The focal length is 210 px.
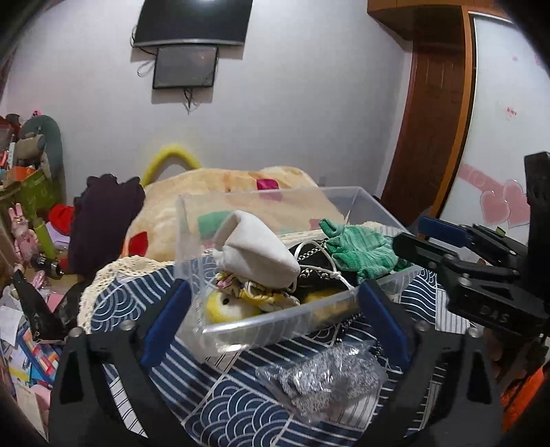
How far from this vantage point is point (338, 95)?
1470 mm

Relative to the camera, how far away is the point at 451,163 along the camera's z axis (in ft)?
2.976

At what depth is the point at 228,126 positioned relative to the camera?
1.324m

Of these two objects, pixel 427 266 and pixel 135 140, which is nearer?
pixel 427 266

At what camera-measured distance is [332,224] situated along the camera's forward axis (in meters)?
0.203

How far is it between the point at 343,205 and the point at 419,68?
91.64 inches

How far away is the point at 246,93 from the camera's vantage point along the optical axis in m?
1.233

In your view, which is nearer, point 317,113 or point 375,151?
point 317,113

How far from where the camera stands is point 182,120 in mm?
1169

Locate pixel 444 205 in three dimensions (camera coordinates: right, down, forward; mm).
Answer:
(1073, -109, 1023)

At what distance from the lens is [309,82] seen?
1333 mm

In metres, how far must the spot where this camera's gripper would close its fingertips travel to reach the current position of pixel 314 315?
0.054

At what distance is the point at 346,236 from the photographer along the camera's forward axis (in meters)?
0.193

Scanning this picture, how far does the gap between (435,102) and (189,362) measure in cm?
235.9

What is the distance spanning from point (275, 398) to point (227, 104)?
1480mm

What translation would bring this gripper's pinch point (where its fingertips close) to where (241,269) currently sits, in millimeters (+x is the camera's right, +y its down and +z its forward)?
(-23, -3, 8)

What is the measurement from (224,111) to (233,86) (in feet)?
0.612

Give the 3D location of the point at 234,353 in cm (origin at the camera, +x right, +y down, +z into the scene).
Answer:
(-3.7, 11.8, 16.2)

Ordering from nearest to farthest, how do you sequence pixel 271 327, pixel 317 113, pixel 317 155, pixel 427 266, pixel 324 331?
1. pixel 427 266
2. pixel 271 327
3. pixel 324 331
4. pixel 317 113
5. pixel 317 155

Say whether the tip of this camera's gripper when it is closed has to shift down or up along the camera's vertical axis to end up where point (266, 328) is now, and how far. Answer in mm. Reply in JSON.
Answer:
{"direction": "down", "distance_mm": 41}

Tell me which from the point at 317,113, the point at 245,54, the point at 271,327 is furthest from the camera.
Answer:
the point at 317,113

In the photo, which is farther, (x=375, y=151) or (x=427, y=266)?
(x=375, y=151)

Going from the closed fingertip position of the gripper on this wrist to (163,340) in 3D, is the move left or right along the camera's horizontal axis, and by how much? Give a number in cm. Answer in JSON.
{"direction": "left", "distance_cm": 4.6}

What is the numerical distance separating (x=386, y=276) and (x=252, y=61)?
4.905 feet

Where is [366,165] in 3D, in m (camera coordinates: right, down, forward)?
(0.952, -0.593, 2.011)

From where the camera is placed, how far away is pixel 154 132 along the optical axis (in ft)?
3.711
